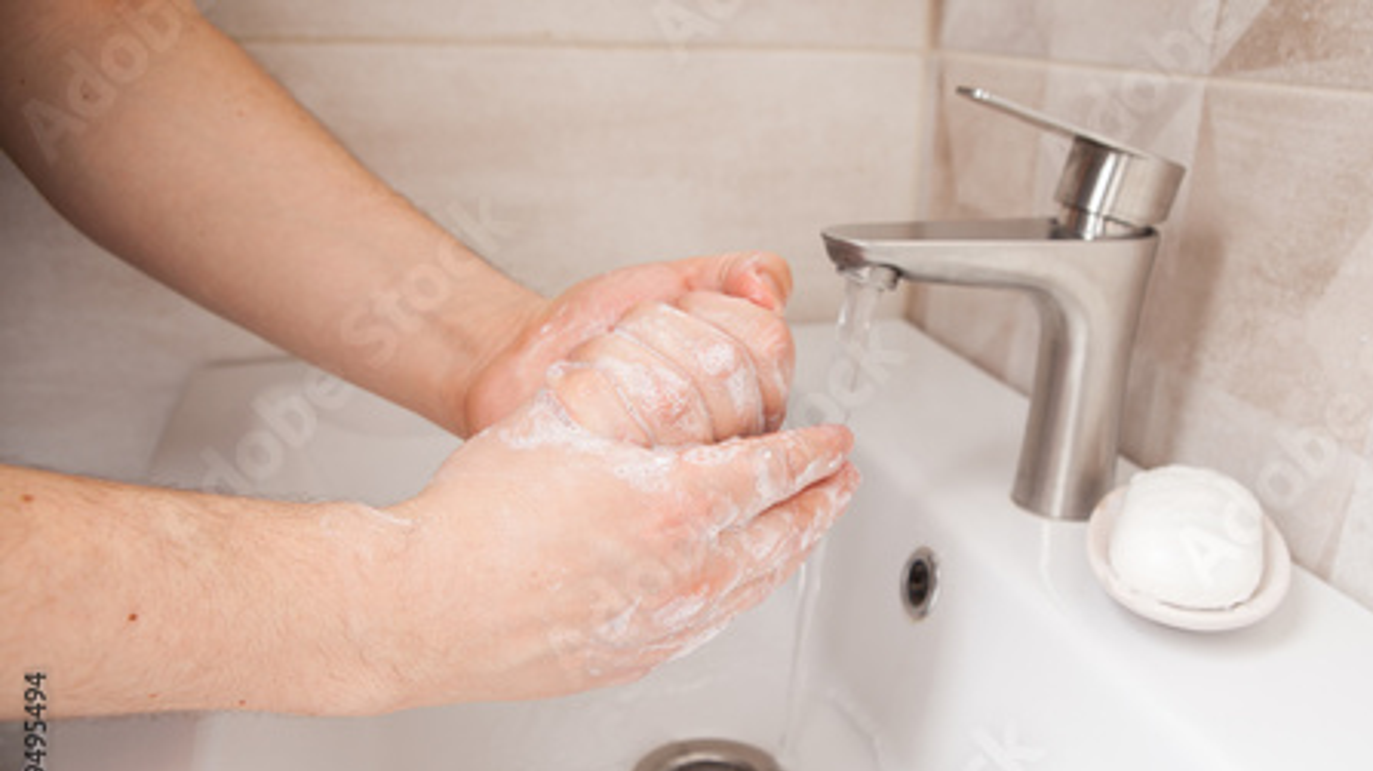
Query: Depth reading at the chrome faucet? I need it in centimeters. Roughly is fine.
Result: 58
